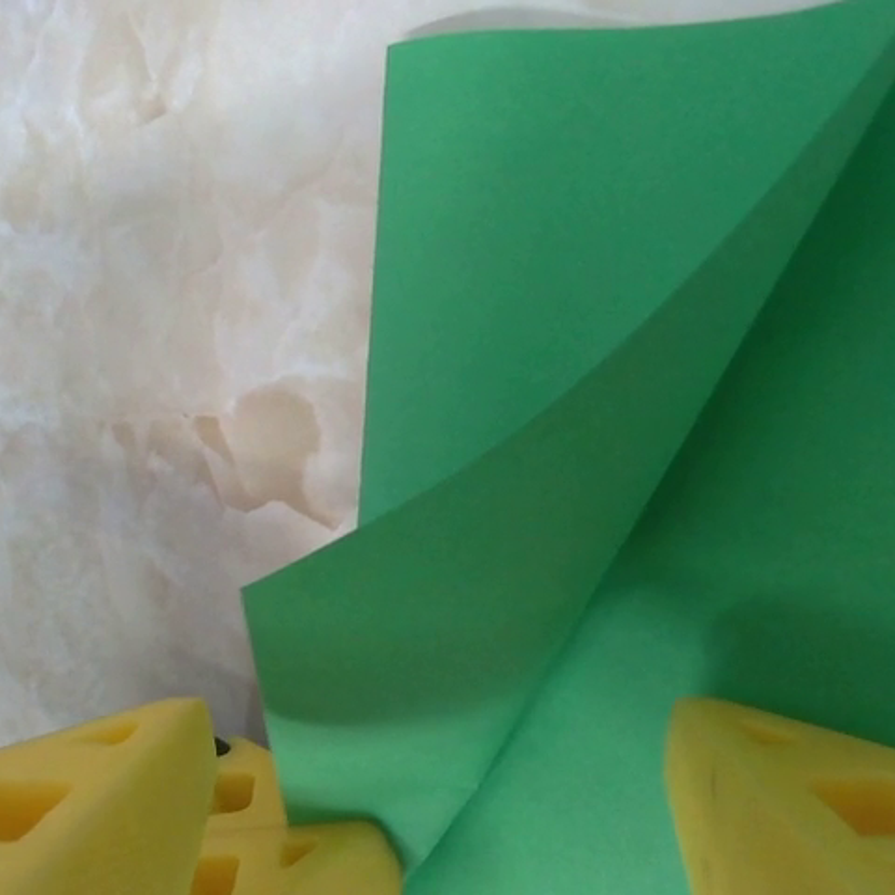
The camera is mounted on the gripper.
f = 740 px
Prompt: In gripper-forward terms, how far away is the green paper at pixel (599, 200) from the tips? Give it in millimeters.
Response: 35 mm

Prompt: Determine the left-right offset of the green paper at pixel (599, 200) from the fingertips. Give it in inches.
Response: 0.8 in right

